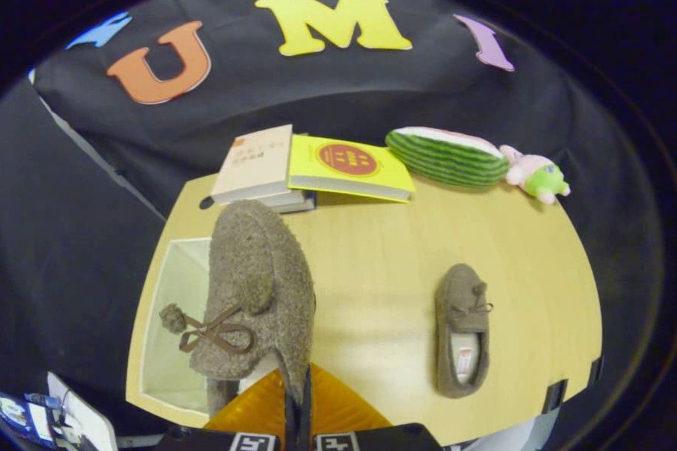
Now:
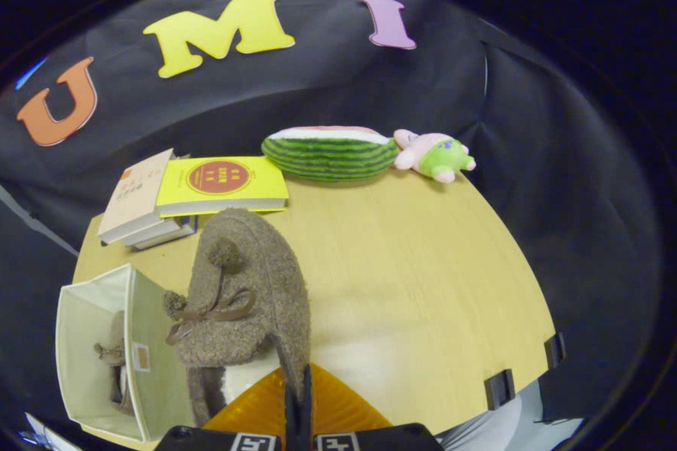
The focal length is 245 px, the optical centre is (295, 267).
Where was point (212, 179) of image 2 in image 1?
[342, 160]
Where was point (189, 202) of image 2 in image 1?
[322, 177]
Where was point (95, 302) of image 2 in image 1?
[201, 262]
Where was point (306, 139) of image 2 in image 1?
[437, 140]
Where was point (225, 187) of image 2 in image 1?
[356, 170]
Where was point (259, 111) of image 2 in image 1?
[377, 104]
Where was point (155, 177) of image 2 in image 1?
[280, 148]
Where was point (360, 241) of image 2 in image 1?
[477, 244]
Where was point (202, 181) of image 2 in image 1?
[332, 160]
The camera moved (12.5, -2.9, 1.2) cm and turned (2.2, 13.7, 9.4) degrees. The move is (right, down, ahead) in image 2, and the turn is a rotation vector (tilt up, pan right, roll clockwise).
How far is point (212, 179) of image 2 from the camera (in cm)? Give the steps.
Same point in image 1: (342, 160)
Lens distortion: too large to triangulate
Depth ≈ 46.8 cm
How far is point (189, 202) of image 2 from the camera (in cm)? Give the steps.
Same point in image 1: (322, 177)
Lens distortion: too large to triangulate
Depth ≈ 42.0 cm
